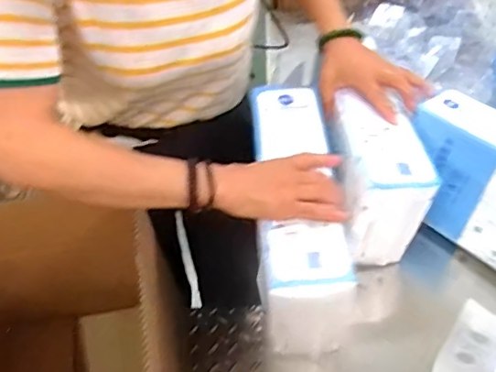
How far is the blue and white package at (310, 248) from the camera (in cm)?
66.3
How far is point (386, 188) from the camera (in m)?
0.638
